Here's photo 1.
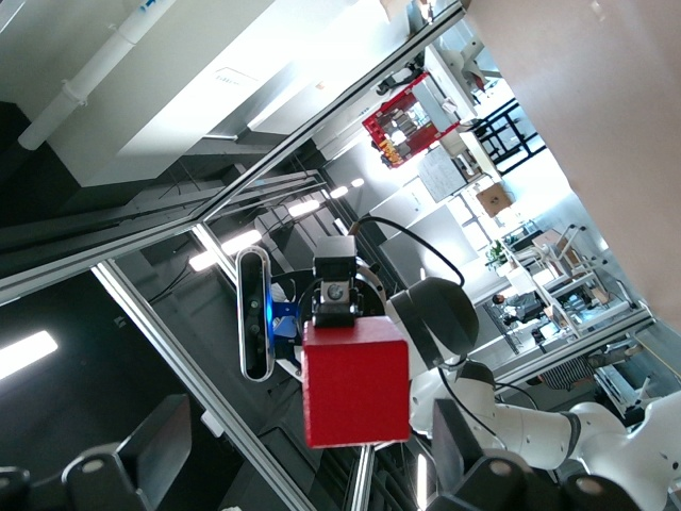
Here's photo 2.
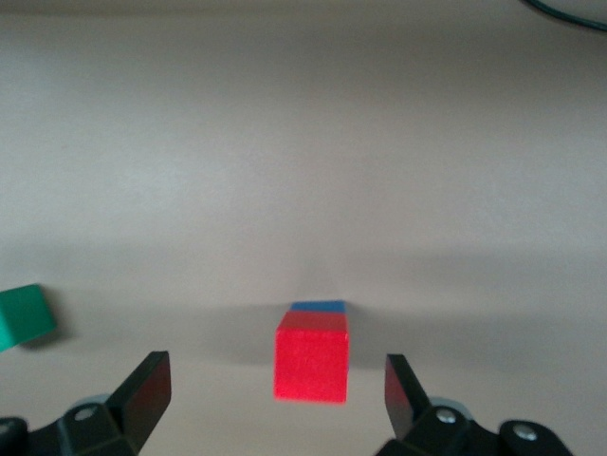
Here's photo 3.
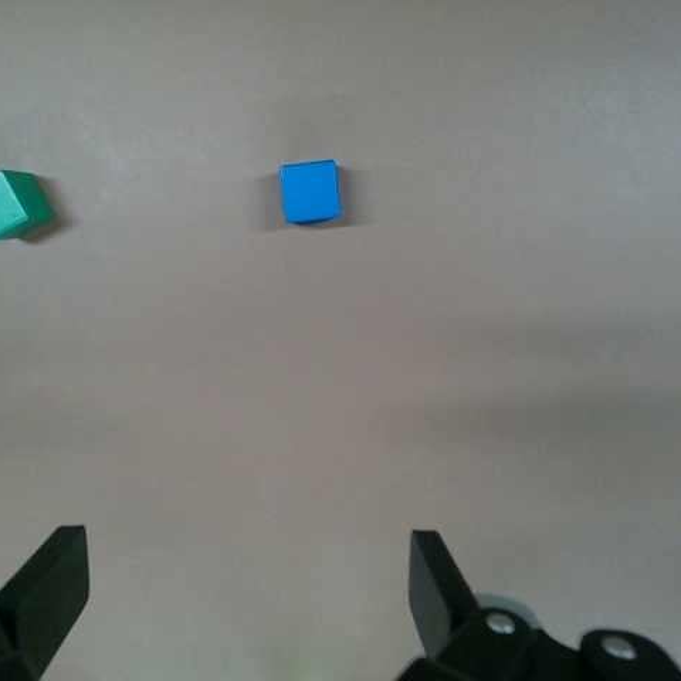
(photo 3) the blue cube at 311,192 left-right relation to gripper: right
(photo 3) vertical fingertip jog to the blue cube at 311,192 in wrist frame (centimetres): up by 15.4
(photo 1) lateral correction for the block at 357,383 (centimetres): right by 1.7
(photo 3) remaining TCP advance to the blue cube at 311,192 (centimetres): 33.7
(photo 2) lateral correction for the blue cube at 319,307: right
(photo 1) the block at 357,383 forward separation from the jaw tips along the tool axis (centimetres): 1.0
